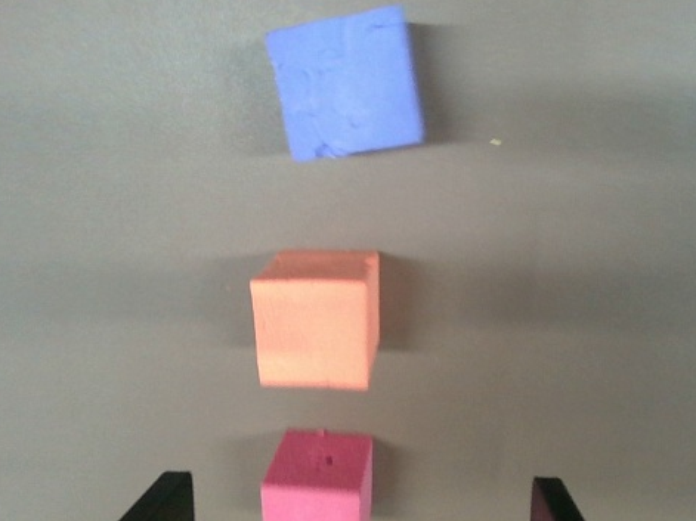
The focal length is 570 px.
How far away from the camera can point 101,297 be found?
383 millimetres

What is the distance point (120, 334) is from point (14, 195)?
0.105 metres

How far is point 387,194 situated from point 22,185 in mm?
223

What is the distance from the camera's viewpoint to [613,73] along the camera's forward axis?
297mm

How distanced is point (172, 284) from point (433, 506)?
0.769ft

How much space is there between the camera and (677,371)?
0.336m

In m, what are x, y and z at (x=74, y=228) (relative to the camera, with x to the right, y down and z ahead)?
(-0.169, -0.019, 0.372)

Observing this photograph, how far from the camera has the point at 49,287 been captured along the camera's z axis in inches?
15.21

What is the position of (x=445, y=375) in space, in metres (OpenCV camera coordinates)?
(0.063, 0.074, 0.362)

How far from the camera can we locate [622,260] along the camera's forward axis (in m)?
0.323

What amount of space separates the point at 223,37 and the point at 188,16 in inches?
0.84

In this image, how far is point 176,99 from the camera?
33.9cm

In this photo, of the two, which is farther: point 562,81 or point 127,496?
point 127,496

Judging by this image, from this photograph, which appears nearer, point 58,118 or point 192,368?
point 58,118

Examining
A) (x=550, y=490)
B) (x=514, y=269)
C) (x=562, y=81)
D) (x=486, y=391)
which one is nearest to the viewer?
(x=550, y=490)

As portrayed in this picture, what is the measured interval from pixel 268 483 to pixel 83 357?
0.158 meters

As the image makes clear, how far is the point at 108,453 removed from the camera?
1.376ft

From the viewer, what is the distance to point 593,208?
31.8cm

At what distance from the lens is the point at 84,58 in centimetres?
34.0

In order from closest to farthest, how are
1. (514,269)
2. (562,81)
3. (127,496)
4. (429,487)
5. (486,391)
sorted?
(562,81)
(514,269)
(486,391)
(429,487)
(127,496)

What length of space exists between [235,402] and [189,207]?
134 mm

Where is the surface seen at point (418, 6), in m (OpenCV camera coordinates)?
(0.038, -0.133, 0.304)

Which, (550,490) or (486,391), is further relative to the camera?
(486,391)
